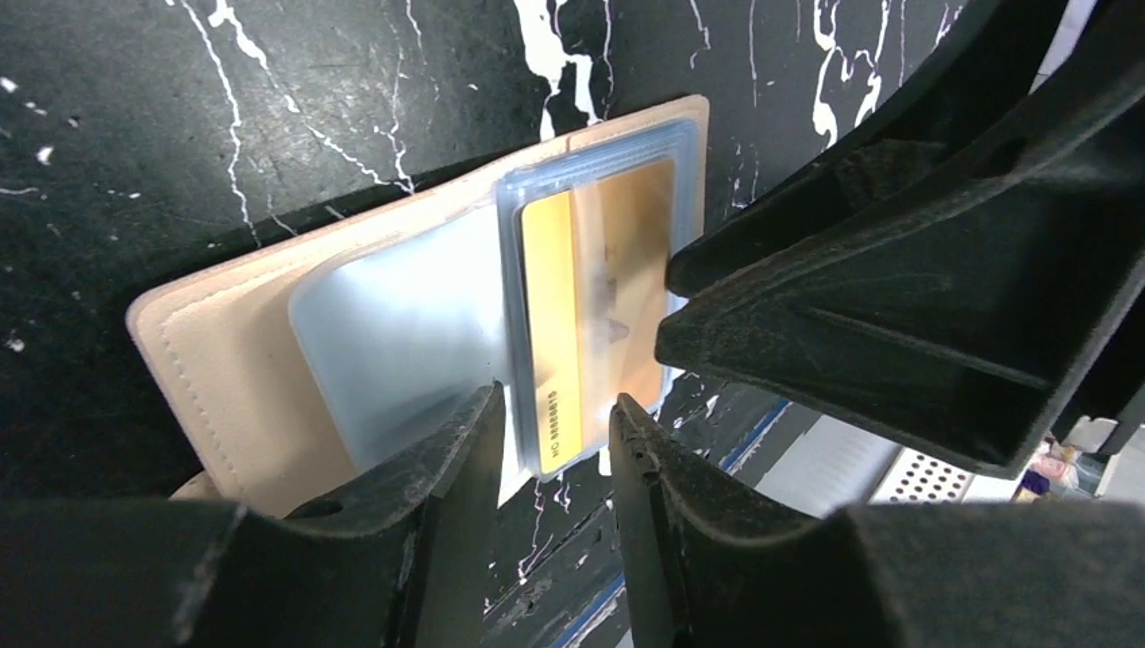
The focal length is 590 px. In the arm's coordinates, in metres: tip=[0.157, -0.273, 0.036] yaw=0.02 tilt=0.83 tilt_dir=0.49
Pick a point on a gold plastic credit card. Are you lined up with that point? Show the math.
Gold plastic credit card: at (594, 228)
Where the gripper would land if lowered straight down: (513, 374)
Offset right in the picture ≈ 0.029 m
Offset up in the picture ≈ 0.034 m
Picture right, in the arm's axes = (cos(yaw), sin(yaw)) = (cos(0.02), sin(0.02)) = (1.000, 0.020)
Picture up, in the arm's axes = (-sin(yaw), cos(yaw)) = (-0.020, 1.000)
Move = offset right * picture right + offset up * picture up = 0.029 * (1.000, 0.020) + 0.034 * (-0.020, 1.000) = (0.028, 0.035) m
Goal = tip + move = (0.157, -0.273) + (0.028, 0.035) = (0.185, -0.238) m
Distance to move = sqrt(0.028^2 + 0.035^2) = 0.045 m
Lined up (within 0.02 m)? 0.045 >= 0.02, so no
